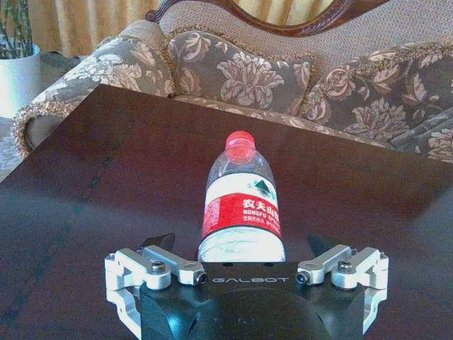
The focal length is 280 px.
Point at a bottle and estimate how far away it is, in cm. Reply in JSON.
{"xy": [241, 231], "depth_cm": 19.2}
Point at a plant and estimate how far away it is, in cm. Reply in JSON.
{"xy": [16, 45], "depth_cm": 139.7}
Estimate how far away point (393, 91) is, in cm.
127.1
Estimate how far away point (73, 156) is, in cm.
29.3
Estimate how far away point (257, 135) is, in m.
0.399
